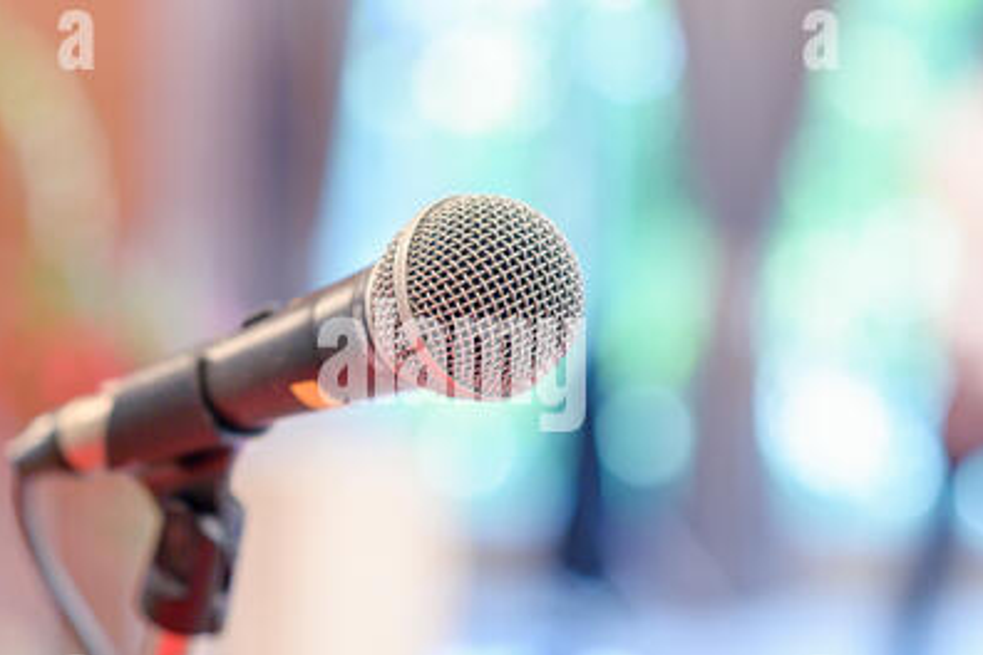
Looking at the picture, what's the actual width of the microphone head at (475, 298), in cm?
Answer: About 4.8 cm.
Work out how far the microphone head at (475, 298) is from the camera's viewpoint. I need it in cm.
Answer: About 26.9 cm.
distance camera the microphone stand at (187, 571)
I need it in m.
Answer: About 0.368 m.
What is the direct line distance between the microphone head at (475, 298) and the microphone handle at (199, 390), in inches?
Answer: About 4.0 in.
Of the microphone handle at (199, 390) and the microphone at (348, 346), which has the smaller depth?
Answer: The microphone.
